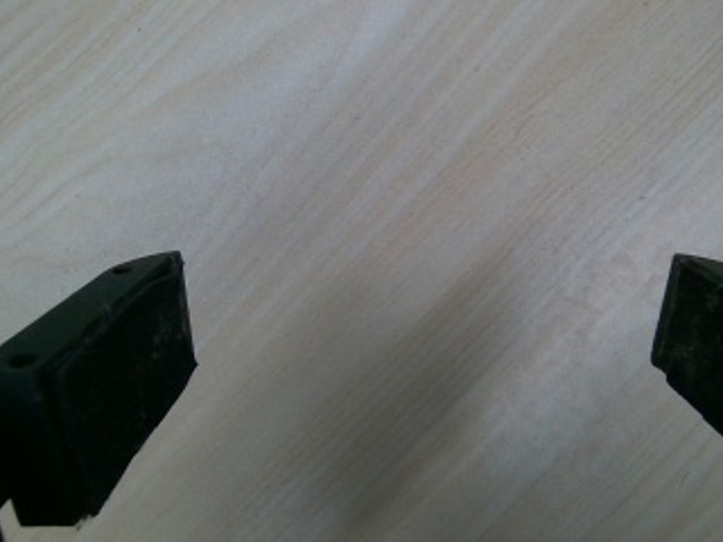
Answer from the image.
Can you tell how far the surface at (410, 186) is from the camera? About 14.3 cm.
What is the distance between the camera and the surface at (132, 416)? About 7.6 cm.
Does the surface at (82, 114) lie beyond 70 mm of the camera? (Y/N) Y.
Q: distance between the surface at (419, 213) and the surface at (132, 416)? About 9.3 cm.
